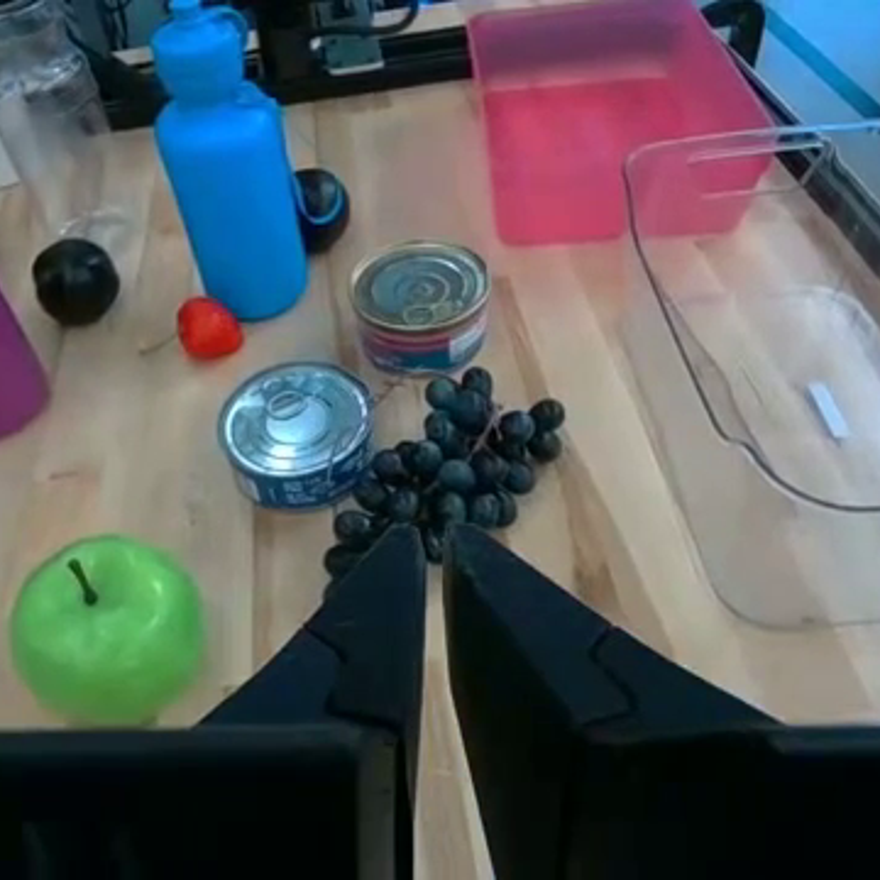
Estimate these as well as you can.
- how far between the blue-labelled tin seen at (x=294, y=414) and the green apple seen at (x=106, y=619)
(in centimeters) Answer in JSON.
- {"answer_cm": 15.6}
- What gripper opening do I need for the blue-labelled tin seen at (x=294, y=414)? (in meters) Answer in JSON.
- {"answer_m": 0.080}
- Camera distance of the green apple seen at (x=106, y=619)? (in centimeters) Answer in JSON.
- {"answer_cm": 32.2}
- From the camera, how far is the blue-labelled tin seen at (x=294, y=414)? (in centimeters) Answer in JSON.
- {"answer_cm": 43.5}
